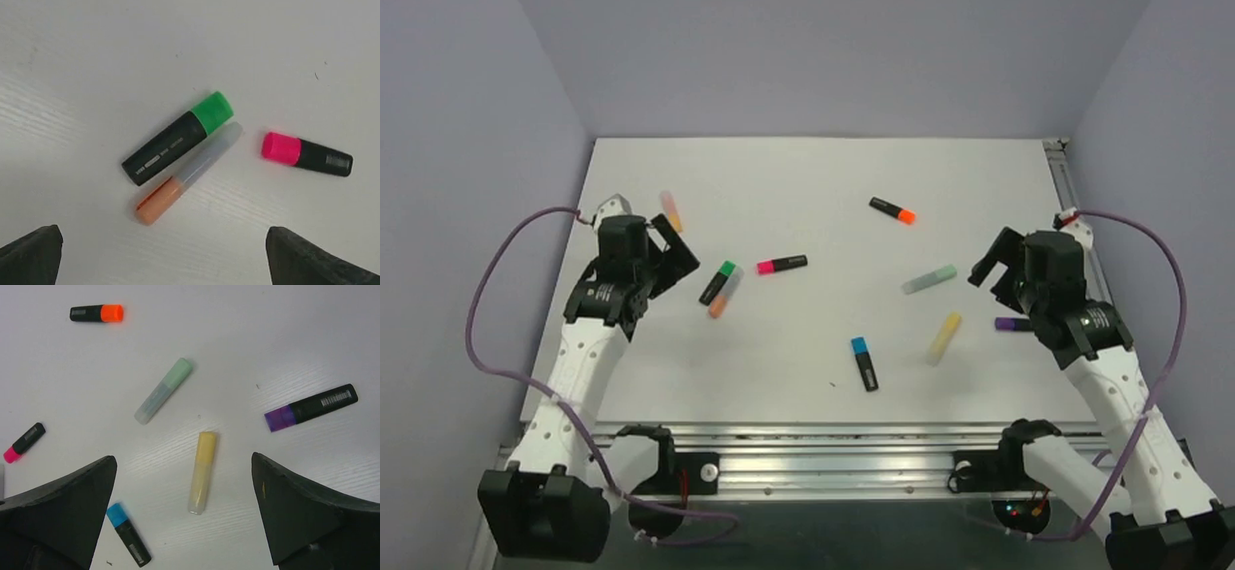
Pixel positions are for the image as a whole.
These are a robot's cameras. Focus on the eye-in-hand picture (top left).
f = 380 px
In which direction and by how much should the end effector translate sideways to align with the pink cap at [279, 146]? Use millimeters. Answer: Right 99 millimeters.
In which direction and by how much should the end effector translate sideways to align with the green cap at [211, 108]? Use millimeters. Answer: Right 35 millimeters.
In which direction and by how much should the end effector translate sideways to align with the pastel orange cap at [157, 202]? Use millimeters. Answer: Left 10 millimeters.
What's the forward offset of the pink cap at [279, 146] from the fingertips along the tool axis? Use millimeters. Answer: Approx. 167 millimeters.
